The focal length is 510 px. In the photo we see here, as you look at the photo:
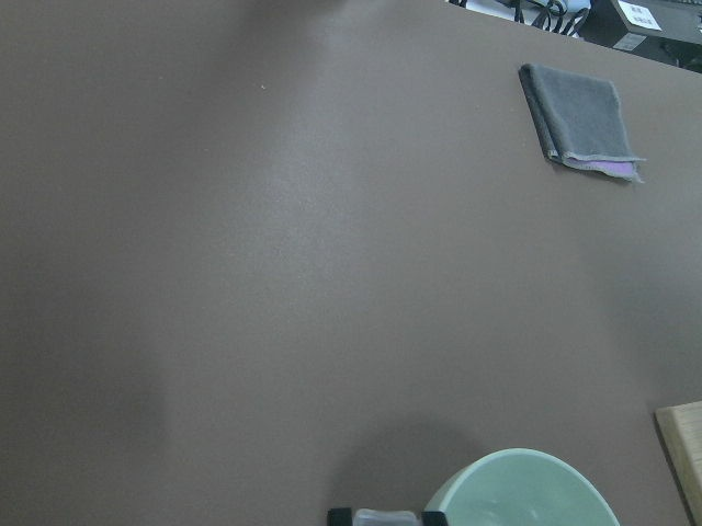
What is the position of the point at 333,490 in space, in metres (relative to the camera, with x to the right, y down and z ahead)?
(-0.010, 0.125, 0.284)

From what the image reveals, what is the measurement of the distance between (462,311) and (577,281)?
0.13 m

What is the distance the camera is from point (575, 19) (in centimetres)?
82.4

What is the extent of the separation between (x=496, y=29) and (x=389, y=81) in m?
0.19

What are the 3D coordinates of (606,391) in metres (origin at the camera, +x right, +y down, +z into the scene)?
(0.198, 0.098, 0.396)

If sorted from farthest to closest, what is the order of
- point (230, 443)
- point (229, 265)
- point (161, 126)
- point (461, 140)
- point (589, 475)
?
point (461, 140), point (589, 475), point (161, 126), point (229, 265), point (230, 443)

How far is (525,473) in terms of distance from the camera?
28.6 centimetres

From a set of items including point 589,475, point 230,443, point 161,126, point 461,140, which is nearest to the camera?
point 230,443

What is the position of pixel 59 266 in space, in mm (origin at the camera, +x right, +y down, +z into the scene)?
(-157, 0, 275)

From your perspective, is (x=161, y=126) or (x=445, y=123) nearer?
(x=161, y=126)

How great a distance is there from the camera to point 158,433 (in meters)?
0.26

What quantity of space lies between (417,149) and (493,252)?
105mm

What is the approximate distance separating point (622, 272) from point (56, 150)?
0.46m

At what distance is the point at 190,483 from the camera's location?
0.26 m

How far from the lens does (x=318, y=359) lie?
1.024 ft

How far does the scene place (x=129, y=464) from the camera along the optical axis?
25.1 cm

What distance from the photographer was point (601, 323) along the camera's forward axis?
426mm

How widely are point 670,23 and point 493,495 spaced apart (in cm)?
88.8

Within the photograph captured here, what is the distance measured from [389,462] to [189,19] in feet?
1.13

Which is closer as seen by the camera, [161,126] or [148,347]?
[148,347]

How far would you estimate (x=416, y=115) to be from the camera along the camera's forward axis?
0.44 m

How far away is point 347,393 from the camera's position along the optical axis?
0.31m
